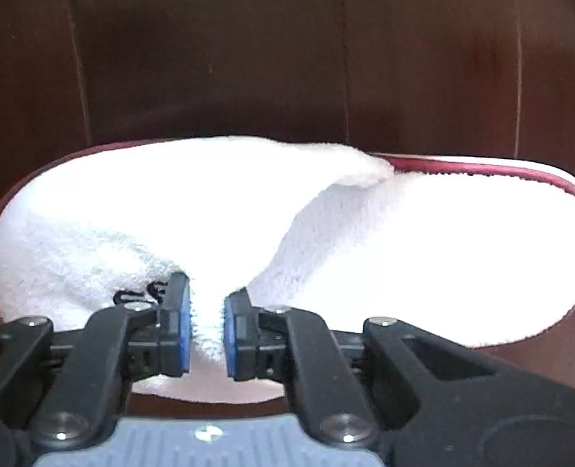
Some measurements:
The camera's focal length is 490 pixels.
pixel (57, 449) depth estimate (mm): 53
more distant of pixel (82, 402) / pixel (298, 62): pixel (298, 62)
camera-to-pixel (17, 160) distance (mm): 203
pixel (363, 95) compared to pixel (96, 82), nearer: pixel (96, 82)
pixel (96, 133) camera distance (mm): 205
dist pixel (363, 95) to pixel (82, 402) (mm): 205
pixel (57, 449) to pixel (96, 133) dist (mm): 179
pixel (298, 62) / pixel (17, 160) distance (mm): 144
